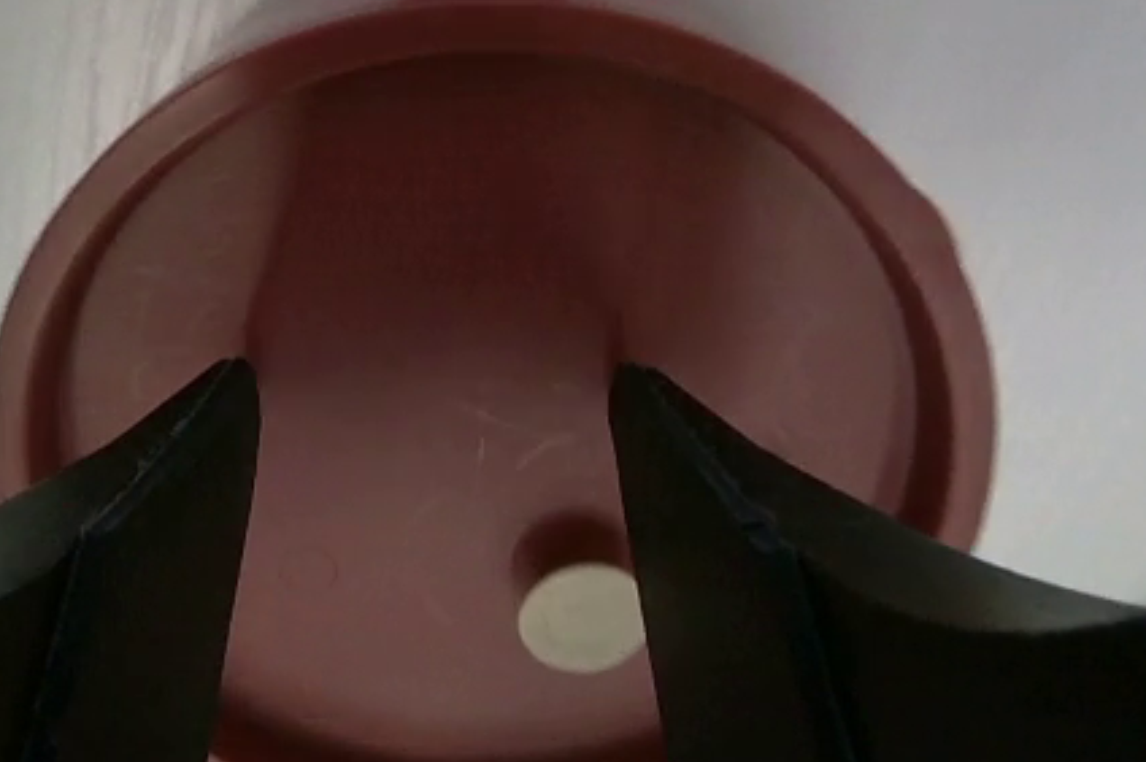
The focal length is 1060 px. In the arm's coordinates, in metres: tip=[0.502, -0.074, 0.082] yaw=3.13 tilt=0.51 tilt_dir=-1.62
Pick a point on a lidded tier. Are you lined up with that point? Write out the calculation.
Lidded tier: pixel (452, 190)
Going straight down, the gripper lands at: (441, 383)
Error right in the image ≈ 0.001 m
Error up in the image ≈ 0.029 m
Image right, in the arm's axes = (cos(yaw), sin(yaw)) = (cos(3.13), sin(3.13)) = (-1.000, 0.012)
Image up, in the arm's axes = (-sin(yaw), cos(yaw)) = (-0.012, -1.000)
Move = error right * image right + error up * image up = 0.001 * (-1.000, 0.012) + 0.029 * (-0.012, -1.000) = (-0.001, -0.029) m
New position = tip + move = (0.502, -0.074) + (-0.001, -0.029) = (0.501, -0.103) m
Distance to move = sqrt((-0.001)^2 + (-0.029)^2) = 0.029 m
Lined up (within 0.02 m)? 0.029 >= 0.02, so no
